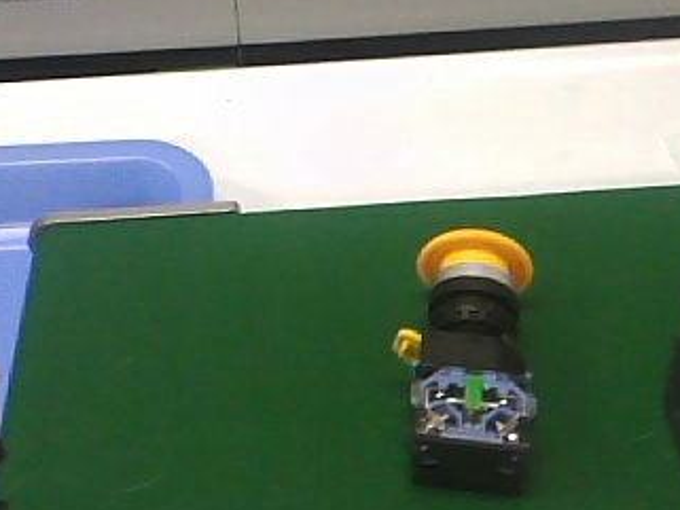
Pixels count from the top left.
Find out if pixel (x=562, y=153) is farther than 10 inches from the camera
yes
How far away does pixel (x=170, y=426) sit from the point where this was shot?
33.6 centimetres
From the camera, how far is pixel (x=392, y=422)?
33.5 centimetres
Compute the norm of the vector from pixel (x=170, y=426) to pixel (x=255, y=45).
27.5 centimetres
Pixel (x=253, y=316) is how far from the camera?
36.4 centimetres
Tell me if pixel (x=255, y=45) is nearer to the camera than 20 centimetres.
no
